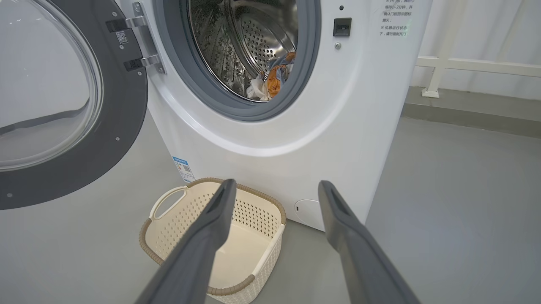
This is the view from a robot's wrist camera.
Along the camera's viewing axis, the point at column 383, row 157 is 31.9 cm out.
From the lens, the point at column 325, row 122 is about 34.5 cm away.
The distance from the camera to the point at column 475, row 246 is 45.7 cm.
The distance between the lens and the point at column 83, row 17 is 33.2 cm.
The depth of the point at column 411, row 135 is 83.1 cm.
